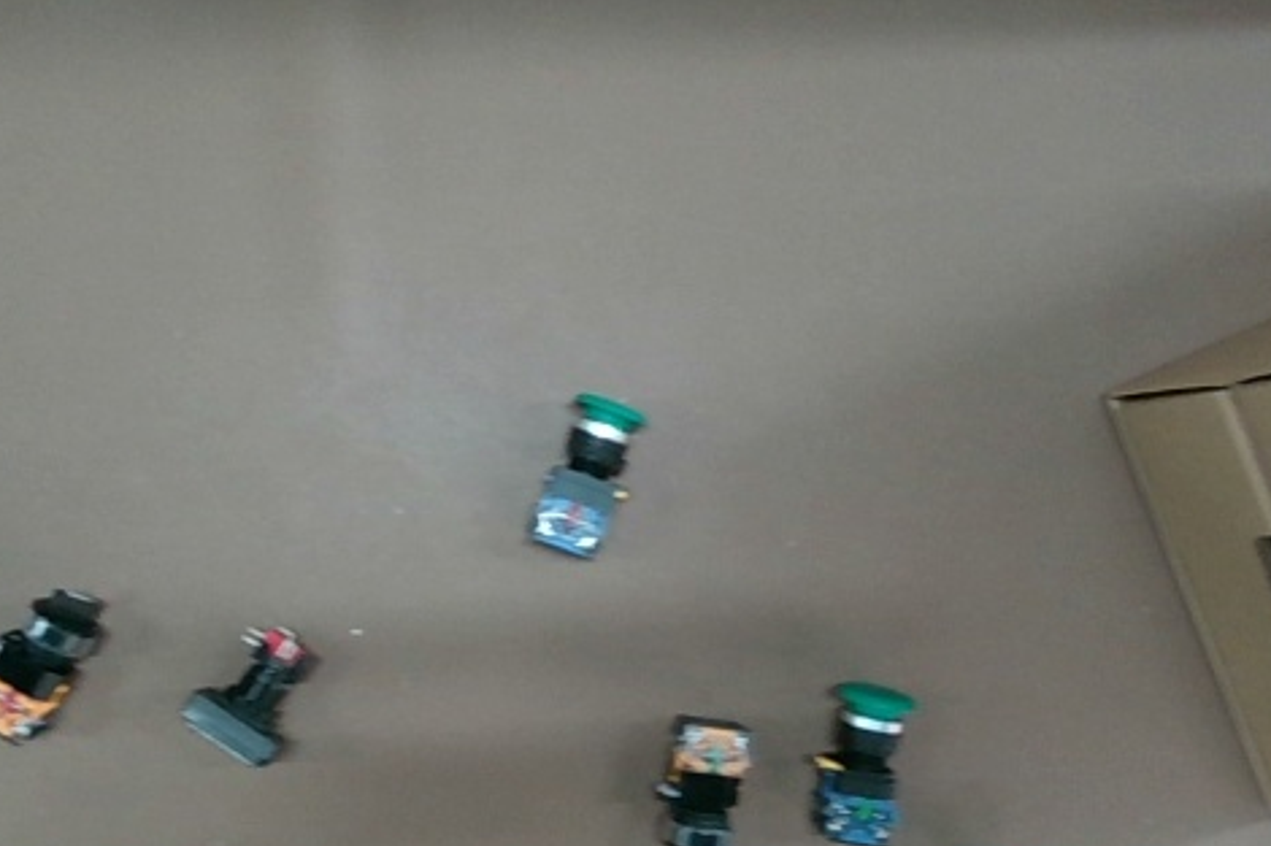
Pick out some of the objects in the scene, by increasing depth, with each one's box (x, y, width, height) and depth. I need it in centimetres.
1. black gray toy figure: [181, 627, 135, 141]; 51.2 cm
2. green-topped toy figure: [530, 392, 116, 167]; 51.5 cm

